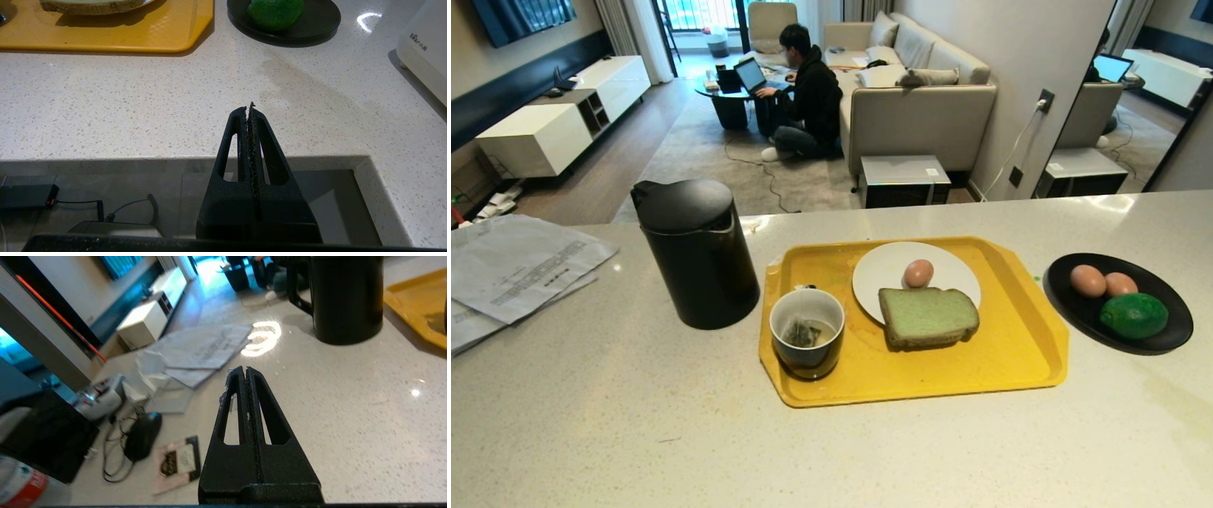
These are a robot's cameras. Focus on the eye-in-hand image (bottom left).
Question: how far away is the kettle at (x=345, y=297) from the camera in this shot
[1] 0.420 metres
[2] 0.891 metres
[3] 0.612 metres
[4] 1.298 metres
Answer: [1]

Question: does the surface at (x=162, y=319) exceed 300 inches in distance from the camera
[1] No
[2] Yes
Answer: [1]

